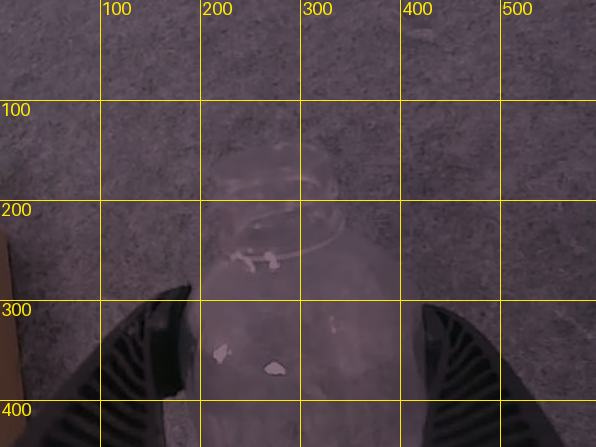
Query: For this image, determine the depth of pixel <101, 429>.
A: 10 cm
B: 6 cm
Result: A
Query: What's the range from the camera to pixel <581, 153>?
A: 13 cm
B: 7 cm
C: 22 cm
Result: C
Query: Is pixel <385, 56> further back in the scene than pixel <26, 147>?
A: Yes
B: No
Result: B
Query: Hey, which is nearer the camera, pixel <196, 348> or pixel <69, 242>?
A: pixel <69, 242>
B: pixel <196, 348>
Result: B
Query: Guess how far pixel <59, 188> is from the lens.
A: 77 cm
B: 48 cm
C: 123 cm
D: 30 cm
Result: D
